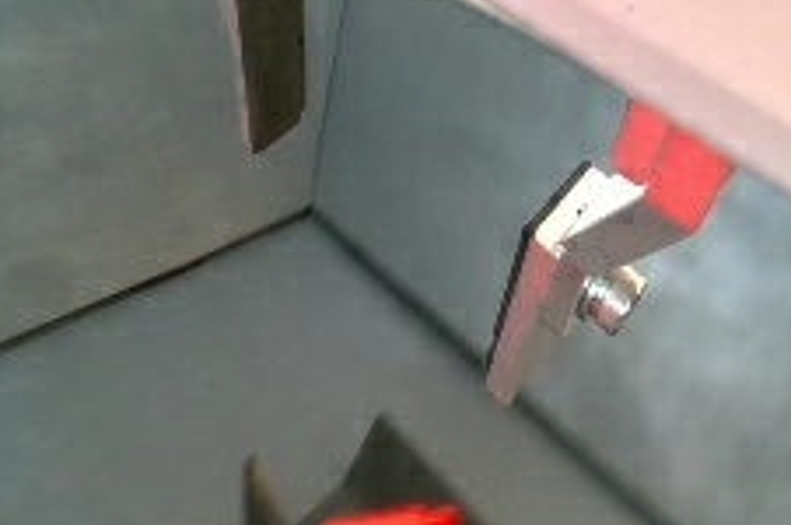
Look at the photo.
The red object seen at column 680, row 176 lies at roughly 3.2 inches from the camera.
